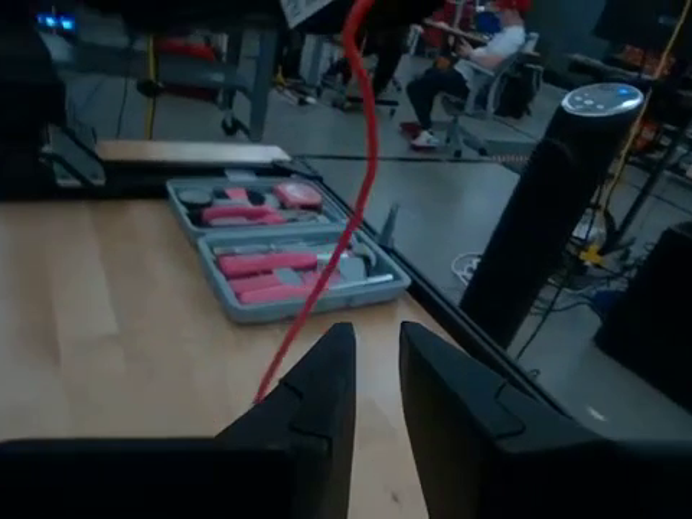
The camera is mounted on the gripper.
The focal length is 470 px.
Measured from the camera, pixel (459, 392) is 0.071 metres away.
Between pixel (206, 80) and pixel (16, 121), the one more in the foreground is pixel (16, 121).
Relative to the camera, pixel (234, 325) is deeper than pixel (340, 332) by 0.316 metres.
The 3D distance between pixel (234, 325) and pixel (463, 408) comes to 0.366 metres.
